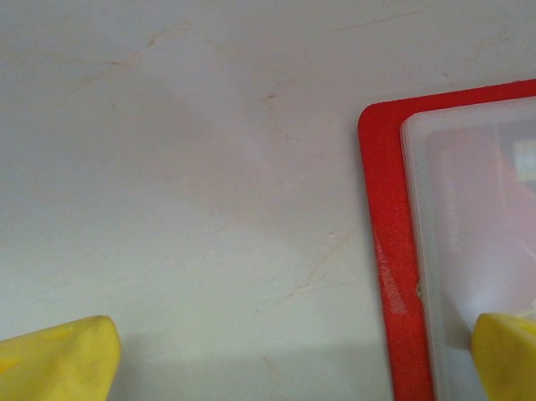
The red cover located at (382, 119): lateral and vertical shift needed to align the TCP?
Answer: Right by 26 millimeters, then up by 49 millimeters.
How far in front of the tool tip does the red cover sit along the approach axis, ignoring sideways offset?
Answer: About 34 millimeters.
